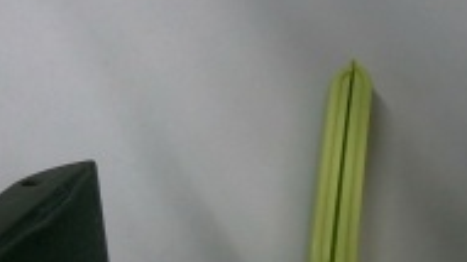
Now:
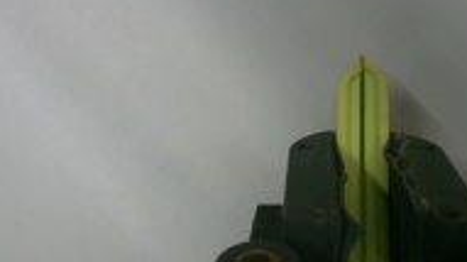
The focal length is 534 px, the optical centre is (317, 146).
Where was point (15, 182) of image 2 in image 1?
[34, 132]
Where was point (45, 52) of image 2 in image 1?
[86, 23]
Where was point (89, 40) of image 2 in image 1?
[129, 20]
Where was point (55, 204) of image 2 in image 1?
[68, 158]
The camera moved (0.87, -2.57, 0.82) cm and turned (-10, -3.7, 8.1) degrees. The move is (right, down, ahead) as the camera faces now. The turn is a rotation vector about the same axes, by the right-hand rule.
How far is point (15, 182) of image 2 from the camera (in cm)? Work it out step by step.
Same point in image 1: (34, 132)
Lens distortion: small
With the camera's turn undone = (34, 132) rotated by (10, 3.7, -8.1) degrees = (68, 77)
Disparity in y = 77 − 182 = -105 px
Pixels from centre = 77 − 146 = -69 px
Depth = (focal length × move down − pixels from centre × move ahead) / disparity = (534 × (-2.57) − (-69) × 0.82) / (-105) = (-1372.38 − (-56.58)) / (-105) = -1315.8 / (-105) = 12.5 cm
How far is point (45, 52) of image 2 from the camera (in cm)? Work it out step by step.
Same point in image 1: (86, 23)
Lens distortion: small
With the camera's turn undone = (86, 23) rotated by (10, 3.7, -8.1) degrees = (93, -42)
Disparity in y = -42 − 52 = -94 px
Pixels from centre = -42 − 146 = -188 px
Depth = (focal length × move down − pixels from centre × move ahead) / disparity = (534 × (-2.57) − (-188) × 0.82) / (-94) = (-1372.38 − (-154.16)) / (-94) = -1218.22 / (-94) = 13.0 cm
